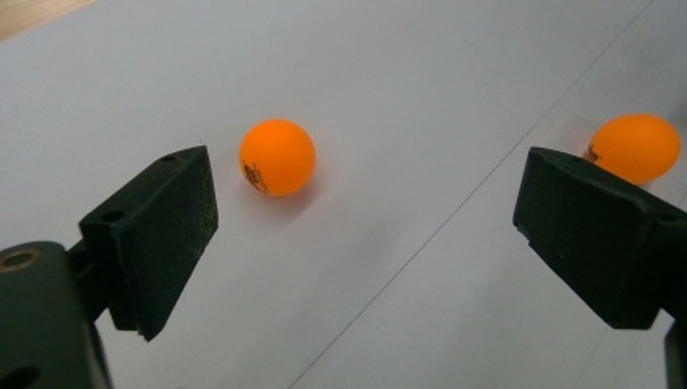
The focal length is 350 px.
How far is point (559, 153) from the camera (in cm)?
9.0
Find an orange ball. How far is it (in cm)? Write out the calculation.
Pixel: (277, 148)
Endpoints: (250, 130), (304, 183)
Size in the image = √((304 - 250)² + (183 - 130)²) = 76 px
Physical size ≈ 3.8 cm
Depth = focal length · physical size / size in the image = 350 · 3.8 / 76 = 17.5 cm
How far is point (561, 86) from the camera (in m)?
0.250
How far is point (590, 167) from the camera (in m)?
0.081
